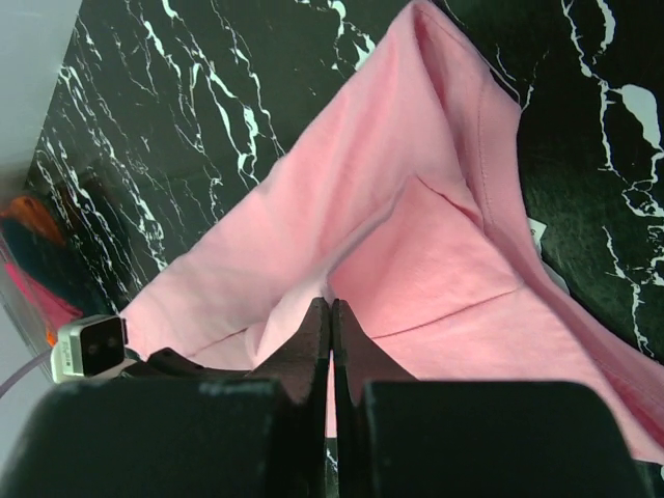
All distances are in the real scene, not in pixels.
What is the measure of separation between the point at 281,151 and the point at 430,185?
0.393ft

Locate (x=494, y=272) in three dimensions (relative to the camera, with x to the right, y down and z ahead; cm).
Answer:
(7.8, 0.9, 20.1)

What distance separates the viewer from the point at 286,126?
0.878ft

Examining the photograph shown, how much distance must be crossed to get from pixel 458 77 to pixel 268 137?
0.470 ft

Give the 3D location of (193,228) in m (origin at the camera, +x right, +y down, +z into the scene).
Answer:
(-0.139, -0.024, 0.396)

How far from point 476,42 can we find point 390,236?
0.327 ft

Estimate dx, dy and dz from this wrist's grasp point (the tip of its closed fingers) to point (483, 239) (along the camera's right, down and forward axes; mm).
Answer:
(74, -26, 50)

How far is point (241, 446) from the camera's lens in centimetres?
3.1

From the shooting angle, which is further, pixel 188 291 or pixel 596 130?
pixel 188 291

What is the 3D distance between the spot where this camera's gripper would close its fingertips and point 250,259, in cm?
20.7

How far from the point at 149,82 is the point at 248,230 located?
0.157m

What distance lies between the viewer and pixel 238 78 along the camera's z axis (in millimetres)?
279

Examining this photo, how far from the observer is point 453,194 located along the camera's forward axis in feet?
0.650

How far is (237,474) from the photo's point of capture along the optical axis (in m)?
0.030

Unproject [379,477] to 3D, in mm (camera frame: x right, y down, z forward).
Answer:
(3, 17, 30)

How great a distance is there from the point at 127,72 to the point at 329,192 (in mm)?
249

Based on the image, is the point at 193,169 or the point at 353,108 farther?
the point at 193,169

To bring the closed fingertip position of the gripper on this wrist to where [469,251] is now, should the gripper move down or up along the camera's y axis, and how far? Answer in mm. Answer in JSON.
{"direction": "up", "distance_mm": 20}

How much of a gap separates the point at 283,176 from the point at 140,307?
383mm

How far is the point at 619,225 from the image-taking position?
17.1cm

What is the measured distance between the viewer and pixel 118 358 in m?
0.341

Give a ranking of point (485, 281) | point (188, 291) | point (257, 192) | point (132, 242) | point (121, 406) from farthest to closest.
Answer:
1. point (132, 242)
2. point (188, 291)
3. point (257, 192)
4. point (485, 281)
5. point (121, 406)

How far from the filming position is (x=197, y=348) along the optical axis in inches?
19.11

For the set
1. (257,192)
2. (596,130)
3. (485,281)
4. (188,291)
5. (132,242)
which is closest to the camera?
(596,130)

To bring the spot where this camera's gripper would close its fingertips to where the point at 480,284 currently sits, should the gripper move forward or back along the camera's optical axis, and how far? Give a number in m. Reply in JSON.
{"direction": "forward", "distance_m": 0.059}

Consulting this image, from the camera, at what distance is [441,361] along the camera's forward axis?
24.8cm

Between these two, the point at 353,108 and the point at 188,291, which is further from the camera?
the point at 188,291
